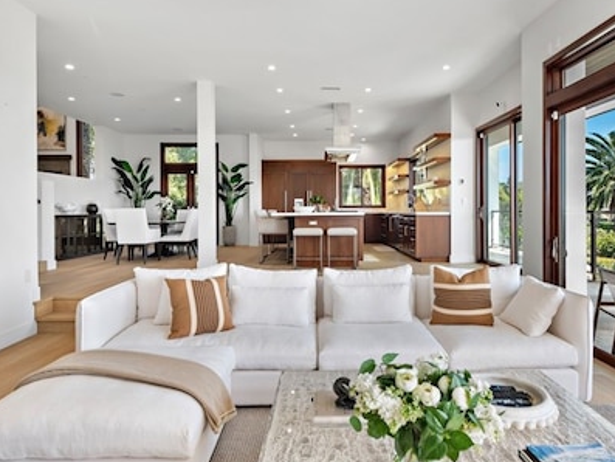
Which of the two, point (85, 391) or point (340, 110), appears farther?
point (340, 110)

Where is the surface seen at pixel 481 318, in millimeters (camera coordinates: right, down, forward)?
(1275, 633, 3121)

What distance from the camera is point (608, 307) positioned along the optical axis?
12.0ft

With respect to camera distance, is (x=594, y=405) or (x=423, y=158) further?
(x=423, y=158)

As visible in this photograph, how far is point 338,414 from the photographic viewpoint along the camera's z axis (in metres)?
1.83

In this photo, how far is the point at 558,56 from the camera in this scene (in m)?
3.93

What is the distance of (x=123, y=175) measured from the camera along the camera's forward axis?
10740mm

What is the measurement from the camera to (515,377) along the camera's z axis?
2147 millimetres

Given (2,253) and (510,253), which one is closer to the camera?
(2,253)

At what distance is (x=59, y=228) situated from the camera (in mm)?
8496

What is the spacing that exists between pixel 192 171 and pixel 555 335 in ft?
32.7

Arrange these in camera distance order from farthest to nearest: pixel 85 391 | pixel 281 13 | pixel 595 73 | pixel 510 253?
pixel 510 253 → pixel 281 13 → pixel 595 73 → pixel 85 391

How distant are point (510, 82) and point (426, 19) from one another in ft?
8.33

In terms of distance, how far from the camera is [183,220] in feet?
31.0

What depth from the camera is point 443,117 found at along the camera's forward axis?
793cm

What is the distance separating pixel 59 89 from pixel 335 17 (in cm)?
503

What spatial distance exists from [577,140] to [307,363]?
3365 mm

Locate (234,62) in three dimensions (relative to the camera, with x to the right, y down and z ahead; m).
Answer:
(-0.97, -2.26, 5.60)

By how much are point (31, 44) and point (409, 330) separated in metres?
4.44

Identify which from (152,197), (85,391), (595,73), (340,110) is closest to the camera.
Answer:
(85,391)

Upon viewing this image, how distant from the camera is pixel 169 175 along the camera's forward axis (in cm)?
1134

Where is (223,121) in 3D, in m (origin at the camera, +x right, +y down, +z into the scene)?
(-1.87, -2.49, 9.54)

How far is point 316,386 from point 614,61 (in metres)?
3.48
